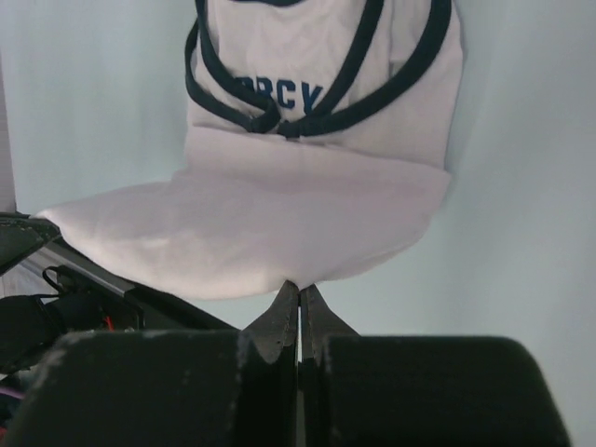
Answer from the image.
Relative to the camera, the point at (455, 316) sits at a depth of 31.1 cm.
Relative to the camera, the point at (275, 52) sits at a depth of 31.6 cm.
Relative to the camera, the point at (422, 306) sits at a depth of 32.4 cm.
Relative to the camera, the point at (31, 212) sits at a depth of 62.8 cm.
